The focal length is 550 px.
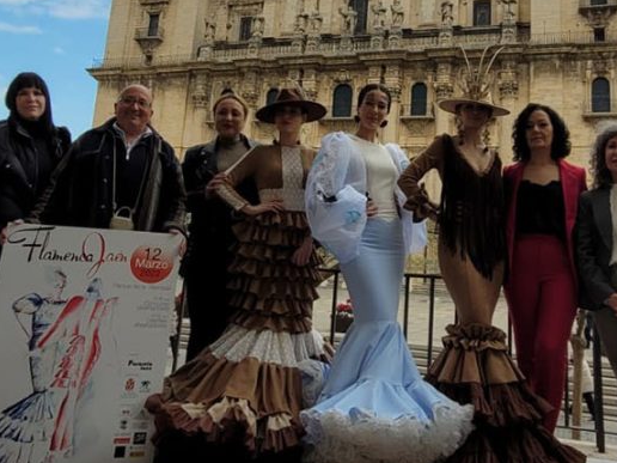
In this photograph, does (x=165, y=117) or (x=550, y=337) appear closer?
(x=550, y=337)

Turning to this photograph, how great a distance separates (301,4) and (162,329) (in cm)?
3395

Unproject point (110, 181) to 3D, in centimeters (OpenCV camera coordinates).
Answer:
(-104, -27, 319)

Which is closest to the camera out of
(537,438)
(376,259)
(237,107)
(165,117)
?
(537,438)

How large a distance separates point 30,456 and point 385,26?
3137cm

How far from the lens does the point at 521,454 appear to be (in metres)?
2.33

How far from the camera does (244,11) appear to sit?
114 ft

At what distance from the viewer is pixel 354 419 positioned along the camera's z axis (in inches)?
90.4

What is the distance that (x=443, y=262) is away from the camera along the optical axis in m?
2.77

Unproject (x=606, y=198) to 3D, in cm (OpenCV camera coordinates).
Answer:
(156, -17, 269)

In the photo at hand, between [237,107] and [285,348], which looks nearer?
[285,348]

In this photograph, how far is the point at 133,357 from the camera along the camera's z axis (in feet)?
9.09

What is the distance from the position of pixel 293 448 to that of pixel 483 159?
168 cm

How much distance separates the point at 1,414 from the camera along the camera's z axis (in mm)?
2669

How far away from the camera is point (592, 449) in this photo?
3431 millimetres

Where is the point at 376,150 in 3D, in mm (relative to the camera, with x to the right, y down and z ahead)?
(387, -435, 2949)

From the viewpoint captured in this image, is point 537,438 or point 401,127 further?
point 401,127

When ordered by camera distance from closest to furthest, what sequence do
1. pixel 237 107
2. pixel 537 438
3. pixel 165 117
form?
pixel 537 438 < pixel 237 107 < pixel 165 117

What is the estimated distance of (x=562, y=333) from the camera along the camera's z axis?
8.34 feet

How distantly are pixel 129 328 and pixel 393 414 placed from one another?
1.34 meters

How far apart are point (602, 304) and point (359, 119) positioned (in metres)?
1.60

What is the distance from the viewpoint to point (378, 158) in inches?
115

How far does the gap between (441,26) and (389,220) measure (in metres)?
30.0
